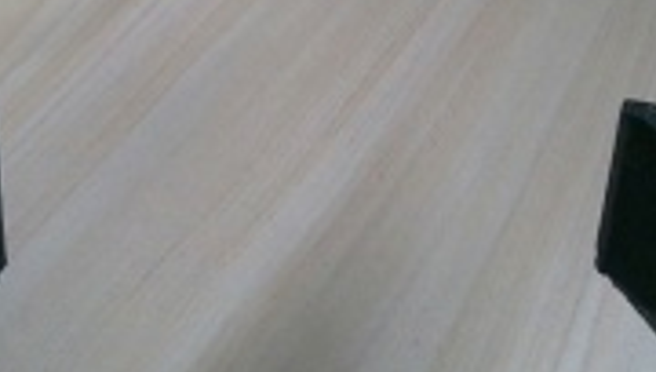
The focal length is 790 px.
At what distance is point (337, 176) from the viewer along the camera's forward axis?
18.3cm

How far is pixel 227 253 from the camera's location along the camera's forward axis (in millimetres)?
168

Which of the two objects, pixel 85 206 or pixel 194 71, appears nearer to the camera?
pixel 85 206

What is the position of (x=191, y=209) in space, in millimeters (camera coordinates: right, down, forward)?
(-30, 5, 171)

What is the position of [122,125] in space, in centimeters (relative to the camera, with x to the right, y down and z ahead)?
(-4.8, -1.4, 17.7)

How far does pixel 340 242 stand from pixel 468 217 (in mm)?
31

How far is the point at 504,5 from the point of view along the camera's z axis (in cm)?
22.3

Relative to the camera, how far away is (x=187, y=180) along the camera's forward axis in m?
0.174

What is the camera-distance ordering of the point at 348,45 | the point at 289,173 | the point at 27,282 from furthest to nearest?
the point at 348,45 > the point at 289,173 > the point at 27,282

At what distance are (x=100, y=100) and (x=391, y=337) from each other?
0.083 metres

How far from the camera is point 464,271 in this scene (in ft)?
0.585

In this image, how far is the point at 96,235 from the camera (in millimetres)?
163

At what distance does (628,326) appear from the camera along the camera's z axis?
18.0cm

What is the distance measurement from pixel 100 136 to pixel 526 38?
117 millimetres

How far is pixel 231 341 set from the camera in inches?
6.25

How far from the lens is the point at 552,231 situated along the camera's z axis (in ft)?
0.620

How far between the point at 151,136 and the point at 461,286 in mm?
75

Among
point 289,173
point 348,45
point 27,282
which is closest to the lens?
point 27,282

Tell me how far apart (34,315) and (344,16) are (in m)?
0.109

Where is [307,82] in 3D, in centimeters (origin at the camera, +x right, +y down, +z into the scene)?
(-0.5, -2.6, 19.5)

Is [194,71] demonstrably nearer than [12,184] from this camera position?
No
